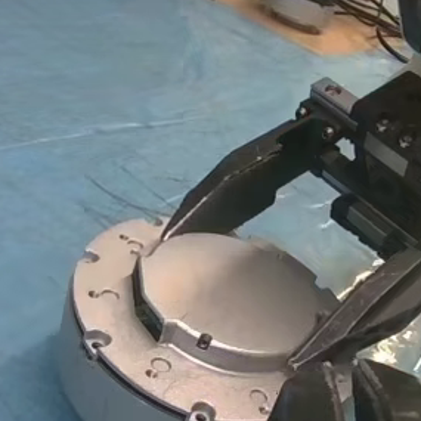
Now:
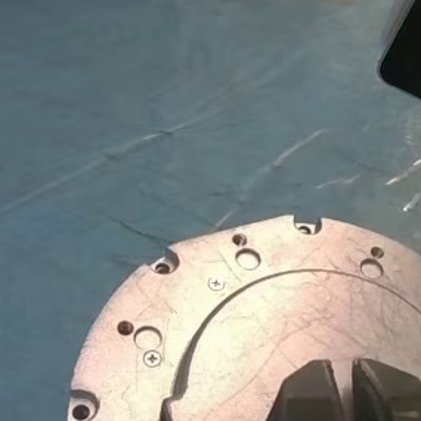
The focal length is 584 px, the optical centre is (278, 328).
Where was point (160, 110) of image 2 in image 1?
[147, 106]
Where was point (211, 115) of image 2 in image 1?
[188, 121]
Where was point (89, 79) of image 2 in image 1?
[95, 67]
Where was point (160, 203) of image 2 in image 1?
[128, 174]
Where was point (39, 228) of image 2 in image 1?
[28, 168]
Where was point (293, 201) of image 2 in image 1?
hidden
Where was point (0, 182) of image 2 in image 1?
[5, 127]
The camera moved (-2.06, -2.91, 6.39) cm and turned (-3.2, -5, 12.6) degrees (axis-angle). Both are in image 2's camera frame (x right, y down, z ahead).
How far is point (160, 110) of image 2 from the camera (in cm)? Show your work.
Same point in image 1: (147, 106)
Lens distortion: small
Corrected for the turn = (147, 106) rotated by (3.2, 5, -12.6) degrees = (148, 102)
Shift in x = 148 − 160 = -12 px
Pixels from centre = 148 − 278 = -130 px
Depth = (focal length × move right − pixels from centre × move ahead) ÷ shift = (584 × (-2.06) − (-130) × 6.39) ÷ (-12) = (-1203.04 − (-830.7)) ÷ (-12) = -372.34 ÷ (-12) = 31.0 cm
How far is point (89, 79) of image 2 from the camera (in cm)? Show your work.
Same point in image 1: (95, 67)
Lens distortion: too large to triangulate
Depth ≈ 32.9 cm
